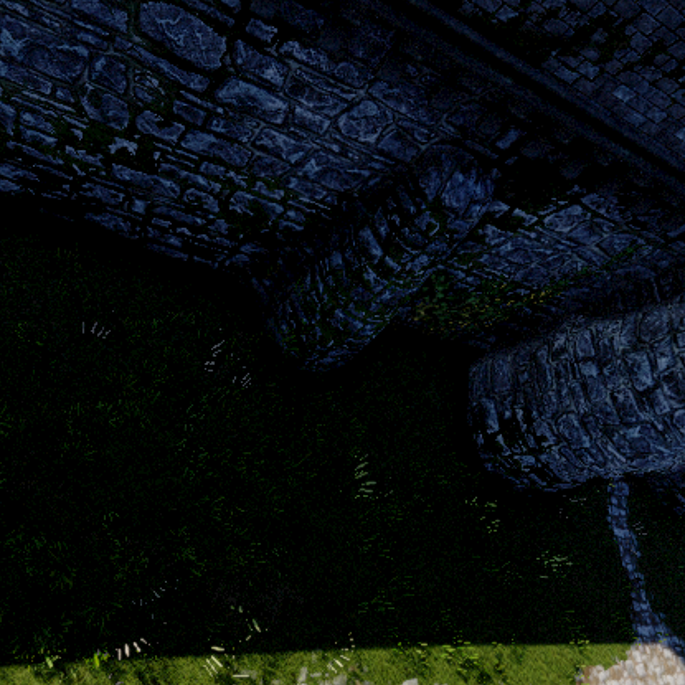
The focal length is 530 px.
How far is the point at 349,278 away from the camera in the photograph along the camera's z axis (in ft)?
36.0

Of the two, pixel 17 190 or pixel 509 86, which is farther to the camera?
pixel 17 190

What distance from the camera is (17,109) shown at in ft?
26.6

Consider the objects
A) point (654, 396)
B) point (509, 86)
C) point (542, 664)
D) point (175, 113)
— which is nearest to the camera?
point (509, 86)

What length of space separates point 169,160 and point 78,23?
8.82 feet

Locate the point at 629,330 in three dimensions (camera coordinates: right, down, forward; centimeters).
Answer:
(652, -27, 1306)

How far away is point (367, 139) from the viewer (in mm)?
9091

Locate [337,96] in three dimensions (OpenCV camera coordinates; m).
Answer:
(-0.13, -3.82, 8.26)

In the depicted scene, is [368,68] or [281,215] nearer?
[368,68]

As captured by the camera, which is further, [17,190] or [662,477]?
[662,477]

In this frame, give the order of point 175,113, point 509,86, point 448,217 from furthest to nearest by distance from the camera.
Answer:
point 448,217 → point 175,113 → point 509,86

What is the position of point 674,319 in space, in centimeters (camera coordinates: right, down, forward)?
(706, -50, 1232)

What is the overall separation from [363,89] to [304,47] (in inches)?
45.6

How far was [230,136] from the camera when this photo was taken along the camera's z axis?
29.1 ft

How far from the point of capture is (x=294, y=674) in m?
10.3

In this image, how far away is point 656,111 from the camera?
8.22 metres

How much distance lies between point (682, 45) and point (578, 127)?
1547 millimetres

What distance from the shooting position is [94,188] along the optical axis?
992 centimetres

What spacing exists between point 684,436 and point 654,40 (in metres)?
8.28

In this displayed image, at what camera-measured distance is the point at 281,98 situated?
822 centimetres

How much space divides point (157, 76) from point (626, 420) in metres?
11.8

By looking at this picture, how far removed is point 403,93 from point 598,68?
2593 millimetres

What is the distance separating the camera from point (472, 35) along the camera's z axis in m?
6.86
